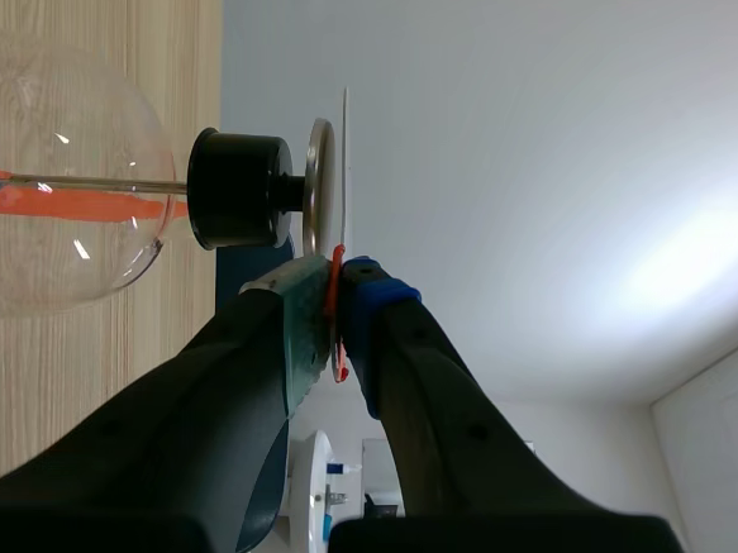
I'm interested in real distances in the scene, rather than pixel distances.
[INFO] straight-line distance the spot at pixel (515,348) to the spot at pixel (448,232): 0.91 meters.
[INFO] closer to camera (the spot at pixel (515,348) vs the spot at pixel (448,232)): The spot at pixel (448,232).
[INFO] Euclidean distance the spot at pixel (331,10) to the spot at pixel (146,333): 0.74 meters.
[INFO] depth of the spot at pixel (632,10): 0.89 meters.
